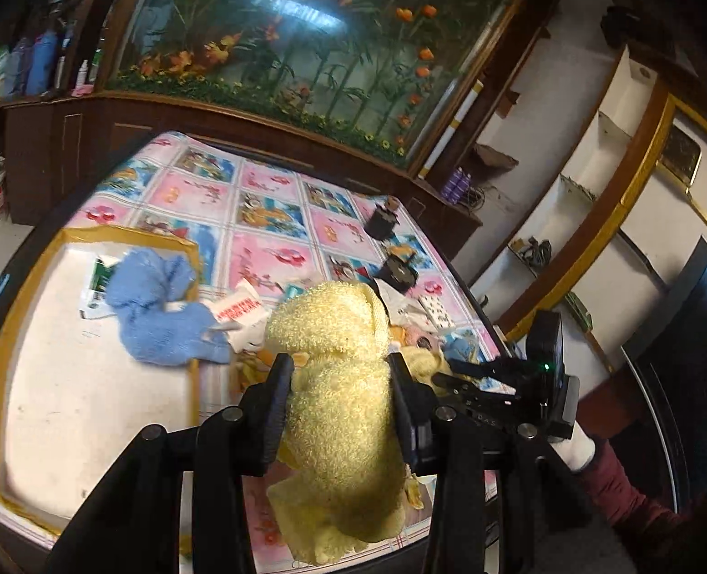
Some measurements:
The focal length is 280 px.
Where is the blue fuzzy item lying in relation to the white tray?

The blue fuzzy item is lying partly on the right side of the white tray.

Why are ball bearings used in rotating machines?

Ball bearings reduce friction between moving parts so that shafts can turn smoothly.

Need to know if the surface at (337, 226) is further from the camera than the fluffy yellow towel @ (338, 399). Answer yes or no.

Yes

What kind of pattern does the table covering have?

The table covering has a grid of squares with colourful printed pictures, many of them on pink.

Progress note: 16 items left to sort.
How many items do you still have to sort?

16 items

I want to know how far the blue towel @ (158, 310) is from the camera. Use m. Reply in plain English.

Looks like 0.190 meters.

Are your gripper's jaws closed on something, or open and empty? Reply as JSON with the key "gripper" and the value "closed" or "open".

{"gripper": "closed"}

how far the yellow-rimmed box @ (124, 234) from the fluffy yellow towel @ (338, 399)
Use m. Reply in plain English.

It's about 0.298 meters.

